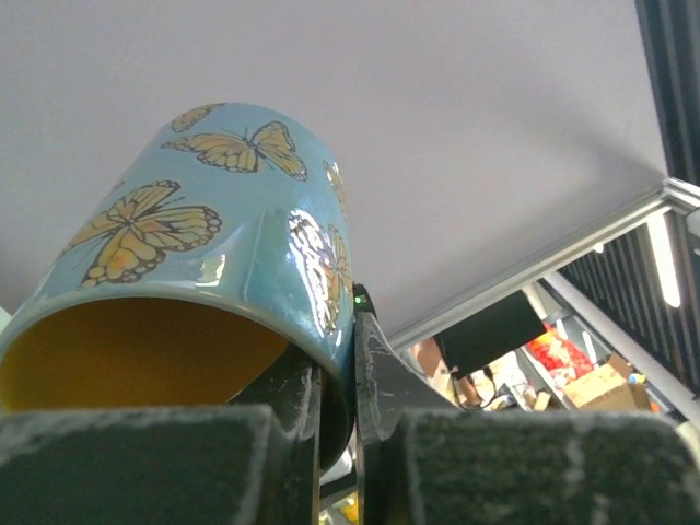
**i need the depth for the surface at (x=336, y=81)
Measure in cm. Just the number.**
60.6

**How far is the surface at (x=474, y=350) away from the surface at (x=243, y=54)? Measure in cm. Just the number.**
80.8

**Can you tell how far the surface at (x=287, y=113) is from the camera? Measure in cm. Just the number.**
61.6

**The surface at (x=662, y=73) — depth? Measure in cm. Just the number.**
282.6

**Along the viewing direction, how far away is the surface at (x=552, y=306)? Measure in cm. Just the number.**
469.1

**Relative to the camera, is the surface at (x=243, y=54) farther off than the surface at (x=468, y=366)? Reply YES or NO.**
NO

